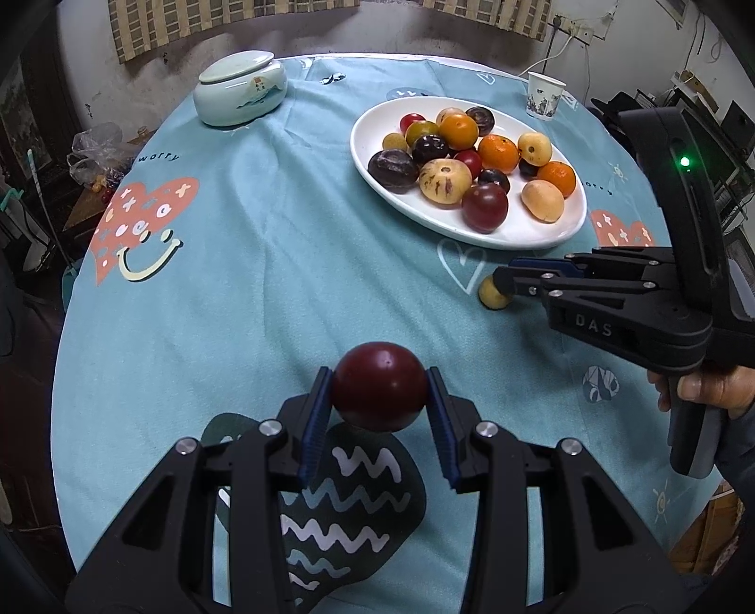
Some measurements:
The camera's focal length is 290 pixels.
Prompt: Does the dark red plum have a width larger than 7 centimeters? Answer yes or no.
Response: no

Prompt: Say which is nearer to the lens: the paper cup or the lidded ceramic jar. Use a full sentence.
Response: Of the paper cup and the lidded ceramic jar, the shallower in depth is the lidded ceramic jar.

Prompt: In terms of depth, which comes first from the camera: the dark red plum or the small fruit? Use a full sentence.
Response: The nearer to the camera, of the dark red plum and the small fruit, is the dark red plum.

